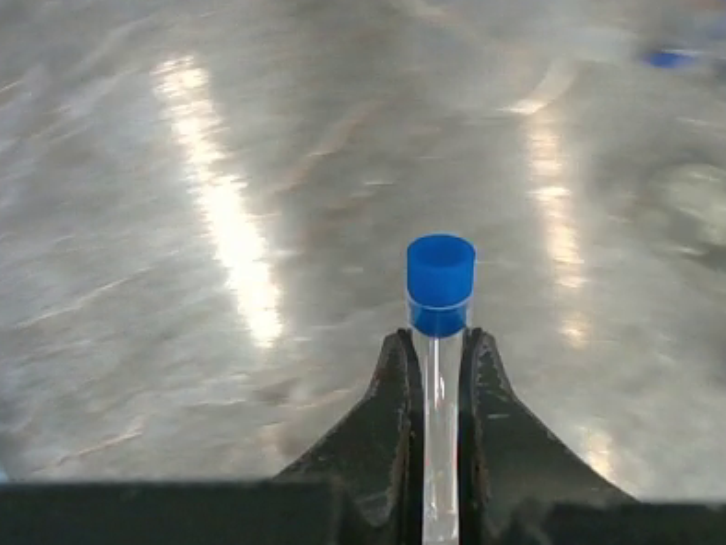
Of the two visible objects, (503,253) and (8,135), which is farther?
(503,253)

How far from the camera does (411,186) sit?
26.4cm

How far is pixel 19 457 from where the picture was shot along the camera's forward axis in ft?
0.952

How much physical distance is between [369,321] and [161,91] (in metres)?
0.111

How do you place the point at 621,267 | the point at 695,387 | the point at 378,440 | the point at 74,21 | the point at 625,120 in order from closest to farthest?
the point at 378,440 → the point at 74,21 → the point at 625,120 → the point at 621,267 → the point at 695,387

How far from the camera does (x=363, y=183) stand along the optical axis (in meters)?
0.262

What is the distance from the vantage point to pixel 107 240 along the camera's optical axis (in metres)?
0.262

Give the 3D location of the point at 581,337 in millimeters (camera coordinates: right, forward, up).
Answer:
(91, 294, -27)

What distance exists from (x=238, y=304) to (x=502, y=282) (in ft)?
0.331

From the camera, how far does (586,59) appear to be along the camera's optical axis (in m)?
0.252

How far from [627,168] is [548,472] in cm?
21.7

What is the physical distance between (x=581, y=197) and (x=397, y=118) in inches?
3.08

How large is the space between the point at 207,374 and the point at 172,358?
14 millimetres

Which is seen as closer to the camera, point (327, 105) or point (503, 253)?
point (327, 105)

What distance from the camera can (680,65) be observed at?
25.5 centimetres

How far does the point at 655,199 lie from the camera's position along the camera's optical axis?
27.4cm

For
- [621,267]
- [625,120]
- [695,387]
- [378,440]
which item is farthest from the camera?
[695,387]

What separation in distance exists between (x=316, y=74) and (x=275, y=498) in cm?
22.6

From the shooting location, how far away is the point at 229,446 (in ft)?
0.974

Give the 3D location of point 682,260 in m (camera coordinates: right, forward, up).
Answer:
(0.132, 0.285, 0.005)

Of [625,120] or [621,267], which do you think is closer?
[625,120]

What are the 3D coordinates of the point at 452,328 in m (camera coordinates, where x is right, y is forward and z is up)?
(0.017, 0.135, -0.011)

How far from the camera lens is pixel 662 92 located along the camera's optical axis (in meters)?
0.259
